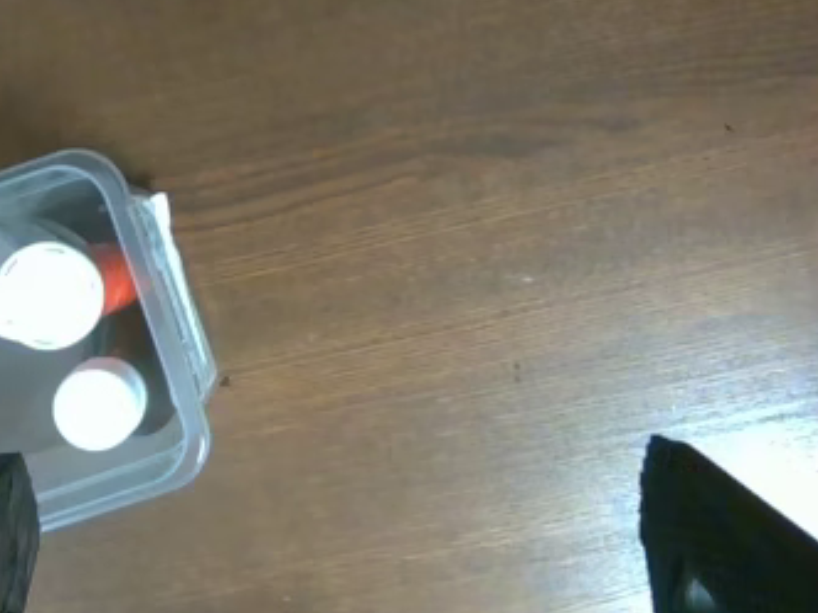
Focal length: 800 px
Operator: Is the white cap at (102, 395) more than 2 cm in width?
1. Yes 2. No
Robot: 1
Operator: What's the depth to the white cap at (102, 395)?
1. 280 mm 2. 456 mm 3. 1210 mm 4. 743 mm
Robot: 1
